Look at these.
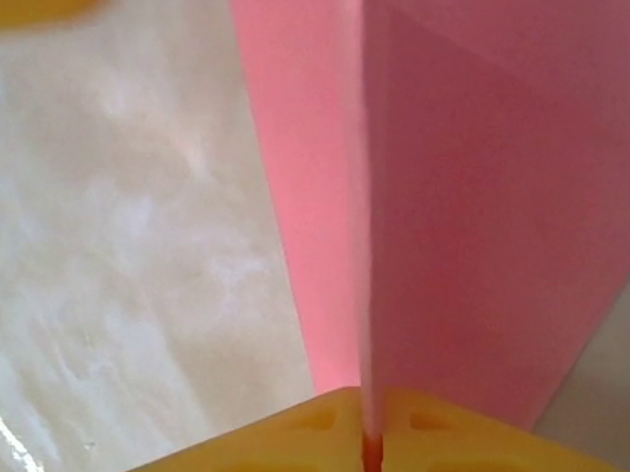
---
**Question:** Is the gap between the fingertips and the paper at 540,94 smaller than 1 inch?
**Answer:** no

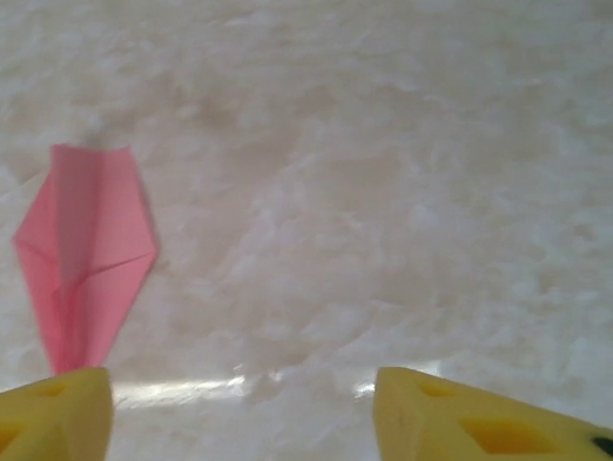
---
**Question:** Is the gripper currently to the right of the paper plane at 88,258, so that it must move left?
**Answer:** yes

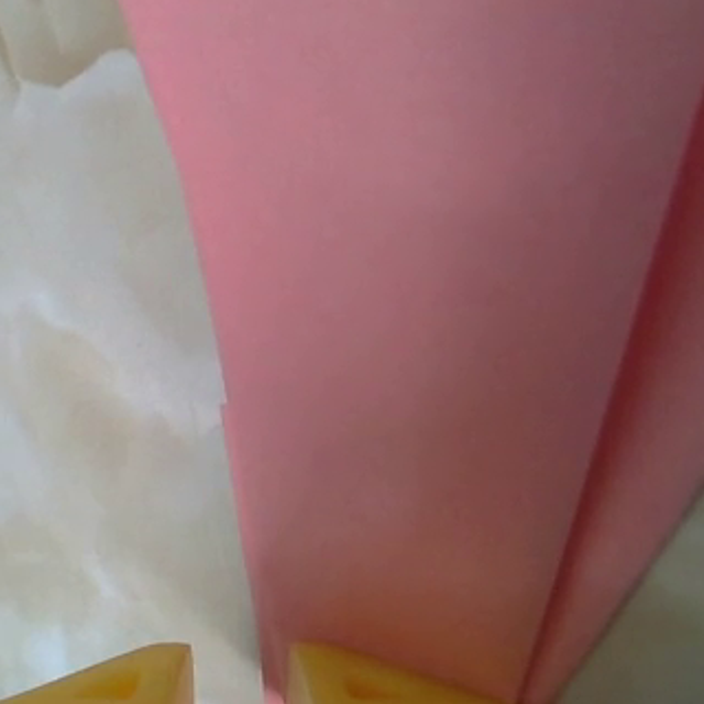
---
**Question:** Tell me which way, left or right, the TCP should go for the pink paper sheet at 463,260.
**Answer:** right

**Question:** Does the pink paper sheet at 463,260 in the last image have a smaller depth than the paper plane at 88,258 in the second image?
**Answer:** yes

